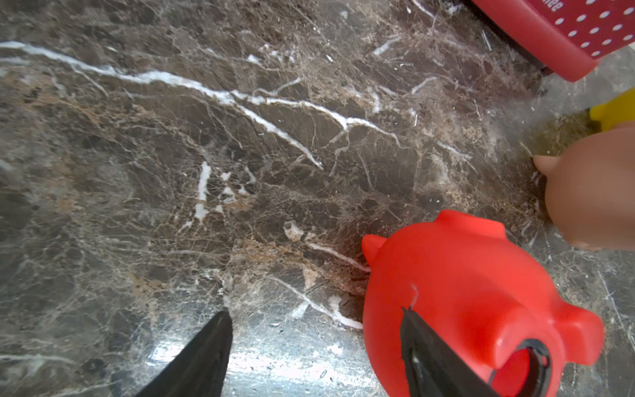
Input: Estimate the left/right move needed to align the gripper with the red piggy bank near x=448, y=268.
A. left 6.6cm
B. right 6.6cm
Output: B
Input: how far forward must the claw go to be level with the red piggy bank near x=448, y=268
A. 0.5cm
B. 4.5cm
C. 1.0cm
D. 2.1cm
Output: D
